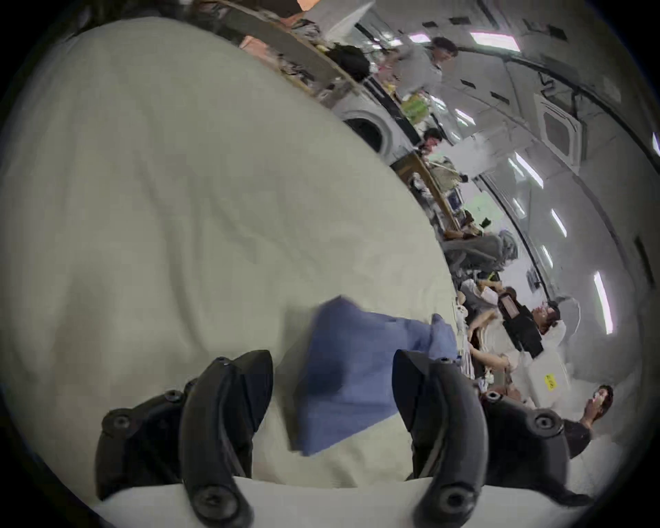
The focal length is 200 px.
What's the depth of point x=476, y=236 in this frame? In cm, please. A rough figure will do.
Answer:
Around 120cm.
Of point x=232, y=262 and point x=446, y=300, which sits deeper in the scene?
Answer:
Point x=446, y=300.
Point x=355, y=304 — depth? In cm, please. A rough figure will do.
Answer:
Around 22cm.
